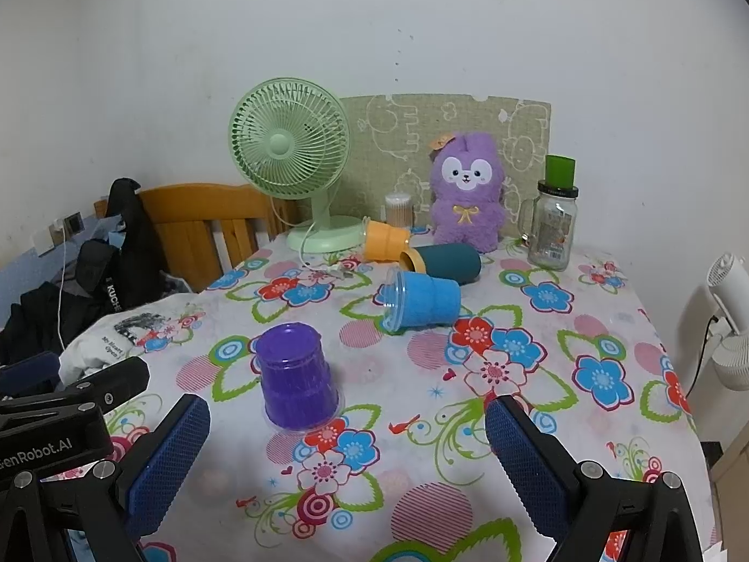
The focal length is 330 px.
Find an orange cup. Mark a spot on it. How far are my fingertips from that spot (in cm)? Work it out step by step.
Where the fingertips would meet: pixel (349, 394), depth: about 12.9 cm
Orange cup: pixel (383, 241), depth: about 52.7 cm
Ahead = object depth - fingertip depth = 52.7 - 12.9 = 39.8 cm
Right of the fingertips: about 5.8 cm
Down from the fingertips: about -13.4 cm
Total distance = sqrt(ahead^2 + right^2 + down^2) = sqrt(39.8^2 + 5.8^2 + (-13.4)^2) = 42.4 cm
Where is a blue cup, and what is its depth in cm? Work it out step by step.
Location: (417, 299)
Opposite edges: (420, 274), (422, 326)
Apparent size = sqrt((422 - 420)^2 + (326 - 274)^2) = 52 px
Physical size: about 5.9 cm
Depth = focal length * physical size / apparent size = 330 * 5.9 / 52 = 37.4 cm
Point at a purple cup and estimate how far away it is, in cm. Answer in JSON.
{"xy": [299, 392], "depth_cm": 26.1}
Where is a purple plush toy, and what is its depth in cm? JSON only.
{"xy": [468, 214], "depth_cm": 54.0}
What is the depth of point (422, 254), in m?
0.444
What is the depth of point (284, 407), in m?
0.267
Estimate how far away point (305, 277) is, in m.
0.538
